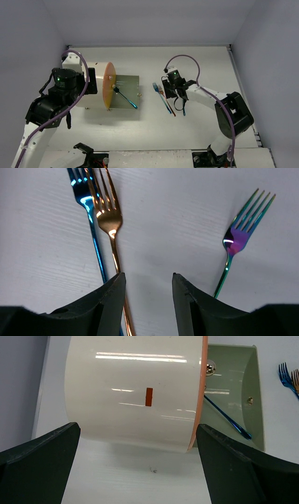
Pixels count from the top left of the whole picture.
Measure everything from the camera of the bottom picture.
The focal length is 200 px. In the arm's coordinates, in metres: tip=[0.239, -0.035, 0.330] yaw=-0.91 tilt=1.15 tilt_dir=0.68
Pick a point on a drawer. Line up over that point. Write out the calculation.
Drawer: at (254, 380)
Spot straight below the gripper: (144, 441)
Gap right in the image ≈ 0.218 m
Gap up in the image ≈ 0.136 m
Image right, in the arm's axes = (cos(yaw), sin(yaw)) = (cos(-0.91), sin(-0.91)) = (0.614, -0.790)
Image up, in the arm's axes = (-sin(yaw), cos(yaw)) = (0.790, 0.614)
Move = gap right · image right + gap up · image up = 0.218 · (0.614, -0.790) + 0.136 · (0.790, 0.614) = (0.241, -0.089) m
Goal = tip + move = (0.239, -0.035) + (0.241, -0.089) = (0.480, -0.124) m
Distance to move = √(0.241² + (-0.089)²) = 0.257 m
Lined up before the move (within 0.02 m)? 0.257 ≥ 0.02, so no
